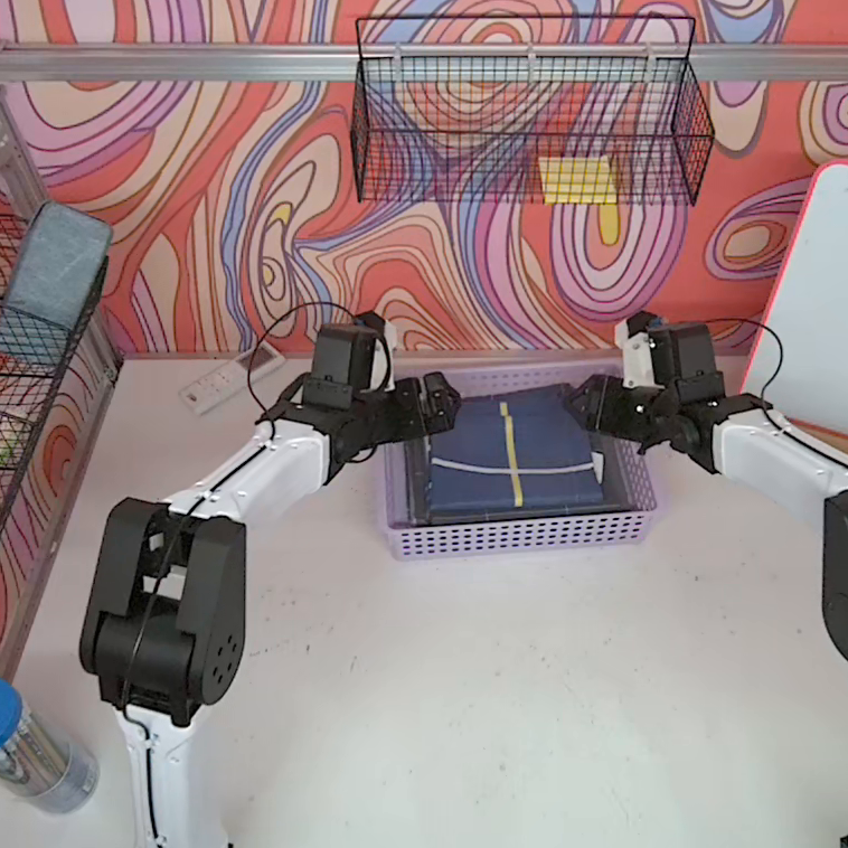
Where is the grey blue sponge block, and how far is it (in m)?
(63, 255), 0.822 m
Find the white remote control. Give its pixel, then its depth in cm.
(210, 390), 116.3 cm
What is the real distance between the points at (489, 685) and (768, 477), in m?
0.396
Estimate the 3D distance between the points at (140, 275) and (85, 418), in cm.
23.3
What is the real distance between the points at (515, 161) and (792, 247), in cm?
34.9
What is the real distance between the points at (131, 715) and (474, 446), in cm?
57.3
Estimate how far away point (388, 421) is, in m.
0.866
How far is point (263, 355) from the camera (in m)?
1.216
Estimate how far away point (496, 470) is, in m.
1.025
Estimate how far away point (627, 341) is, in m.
0.951
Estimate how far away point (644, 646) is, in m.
0.936
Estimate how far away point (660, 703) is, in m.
0.905
